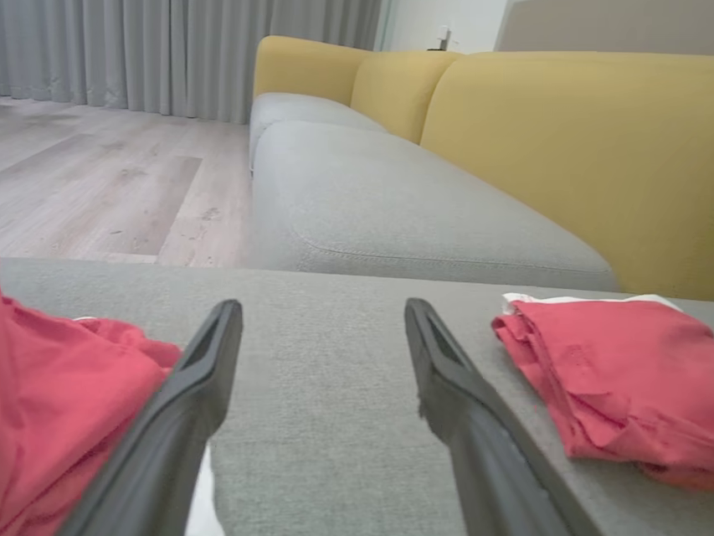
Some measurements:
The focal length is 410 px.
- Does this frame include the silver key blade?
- No.
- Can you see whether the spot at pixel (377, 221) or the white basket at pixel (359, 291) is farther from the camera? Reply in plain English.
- No white basket in view, so I can't say.
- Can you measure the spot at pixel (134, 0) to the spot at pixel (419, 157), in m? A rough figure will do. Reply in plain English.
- The straight-line distance between the spot at pixel (134, 0) and the spot at pixel (419, 157) is 3.0 m.
